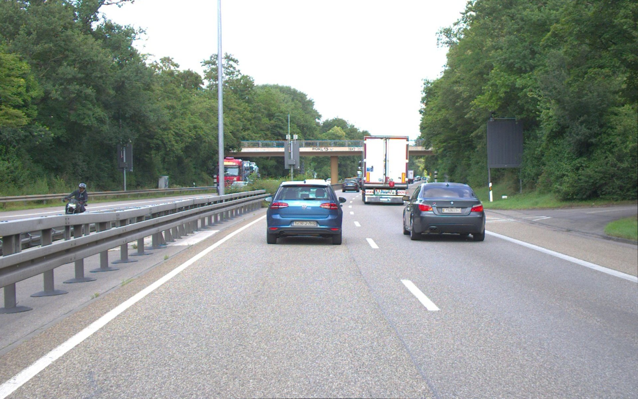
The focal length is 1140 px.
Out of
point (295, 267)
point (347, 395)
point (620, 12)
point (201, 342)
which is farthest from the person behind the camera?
point (620, 12)

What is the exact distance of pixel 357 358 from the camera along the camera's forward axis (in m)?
9.75

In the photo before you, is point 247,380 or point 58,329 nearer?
point 247,380

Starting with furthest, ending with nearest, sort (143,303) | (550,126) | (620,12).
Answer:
(550,126) → (620,12) → (143,303)

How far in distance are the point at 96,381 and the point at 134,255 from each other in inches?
502

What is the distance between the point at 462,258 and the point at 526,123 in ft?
155

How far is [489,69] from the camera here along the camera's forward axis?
69.4 meters

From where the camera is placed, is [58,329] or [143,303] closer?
[58,329]

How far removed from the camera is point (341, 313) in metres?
12.8

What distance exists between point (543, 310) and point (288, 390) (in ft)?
19.7

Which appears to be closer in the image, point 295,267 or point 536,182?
point 295,267

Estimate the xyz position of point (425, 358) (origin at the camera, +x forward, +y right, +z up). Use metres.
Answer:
(9.81, 0.93, -1.39)

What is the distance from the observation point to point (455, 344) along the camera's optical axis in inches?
417

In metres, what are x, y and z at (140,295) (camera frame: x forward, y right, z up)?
(14.63, -2.26, -1.28)

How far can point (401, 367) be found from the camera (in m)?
9.30

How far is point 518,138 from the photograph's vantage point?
6783cm

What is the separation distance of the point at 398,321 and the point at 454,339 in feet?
4.89

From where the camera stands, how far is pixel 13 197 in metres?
60.9

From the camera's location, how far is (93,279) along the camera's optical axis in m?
17.2

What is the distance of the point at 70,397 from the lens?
7.89 m

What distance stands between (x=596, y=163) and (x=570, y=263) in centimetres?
3111

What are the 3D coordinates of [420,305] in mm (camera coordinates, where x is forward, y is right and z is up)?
(13835, 1259, -1331)

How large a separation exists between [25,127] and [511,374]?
2687 inches
